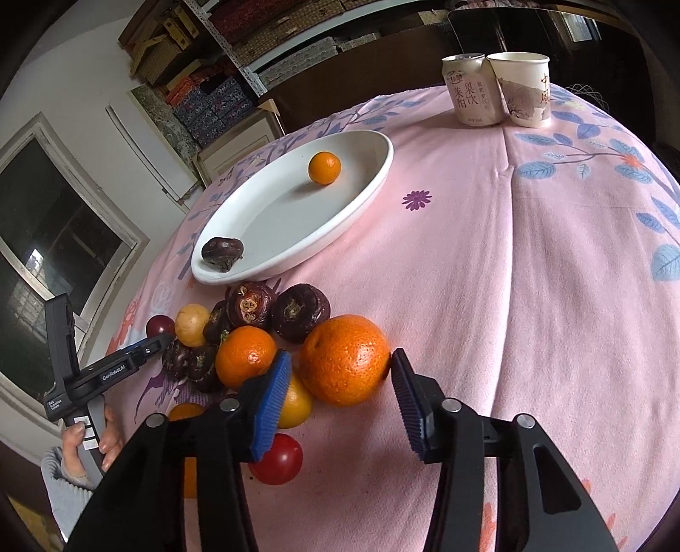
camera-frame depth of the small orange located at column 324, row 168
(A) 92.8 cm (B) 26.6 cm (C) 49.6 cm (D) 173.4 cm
B
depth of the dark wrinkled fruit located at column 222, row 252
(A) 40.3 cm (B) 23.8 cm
B
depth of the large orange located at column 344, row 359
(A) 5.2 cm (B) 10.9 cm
B
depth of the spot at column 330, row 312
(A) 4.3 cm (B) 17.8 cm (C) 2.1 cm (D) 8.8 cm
B
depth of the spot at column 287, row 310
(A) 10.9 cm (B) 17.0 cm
B
